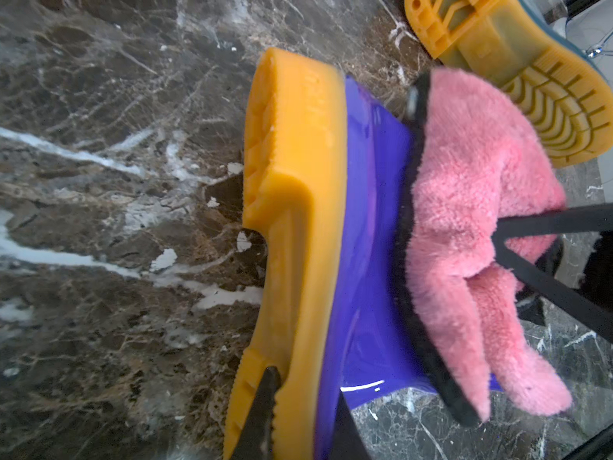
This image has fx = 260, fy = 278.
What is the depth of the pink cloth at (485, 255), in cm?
12.7
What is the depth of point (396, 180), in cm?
13.8
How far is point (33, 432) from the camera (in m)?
0.096
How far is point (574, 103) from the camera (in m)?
0.228
